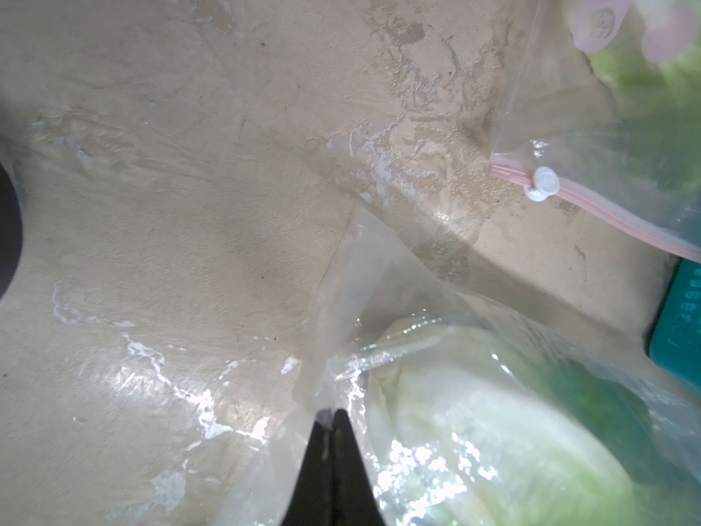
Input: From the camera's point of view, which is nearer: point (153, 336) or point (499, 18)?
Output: Point (153, 336).
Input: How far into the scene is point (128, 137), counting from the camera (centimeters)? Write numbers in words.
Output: Twelve centimetres.
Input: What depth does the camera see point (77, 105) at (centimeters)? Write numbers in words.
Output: Eleven centimetres.
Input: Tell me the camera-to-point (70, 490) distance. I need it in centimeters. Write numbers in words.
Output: Thirteen centimetres.
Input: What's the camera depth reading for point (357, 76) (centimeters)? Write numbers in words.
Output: Sixteen centimetres.
